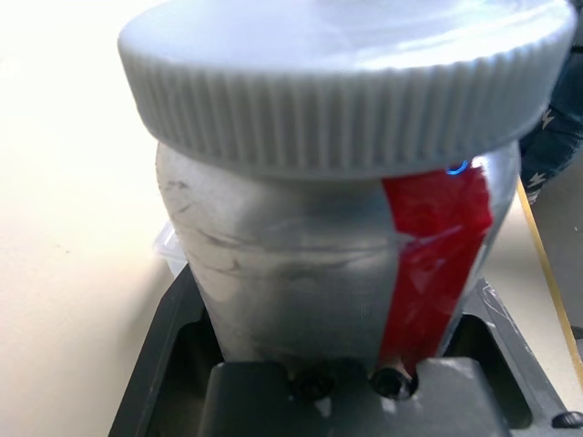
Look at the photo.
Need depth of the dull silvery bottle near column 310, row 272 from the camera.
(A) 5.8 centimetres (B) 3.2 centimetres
(A) 5.8 centimetres
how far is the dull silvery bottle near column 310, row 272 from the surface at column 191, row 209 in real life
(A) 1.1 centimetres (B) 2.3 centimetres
(B) 2.3 centimetres
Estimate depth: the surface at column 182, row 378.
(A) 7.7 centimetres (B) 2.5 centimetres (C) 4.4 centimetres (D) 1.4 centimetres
(A) 7.7 centimetres
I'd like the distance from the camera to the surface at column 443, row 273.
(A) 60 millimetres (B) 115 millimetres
(A) 60 millimetres
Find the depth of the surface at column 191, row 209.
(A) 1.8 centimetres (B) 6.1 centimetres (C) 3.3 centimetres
(B) 6.1 centimetres
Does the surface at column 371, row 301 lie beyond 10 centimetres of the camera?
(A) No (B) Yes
(A) No
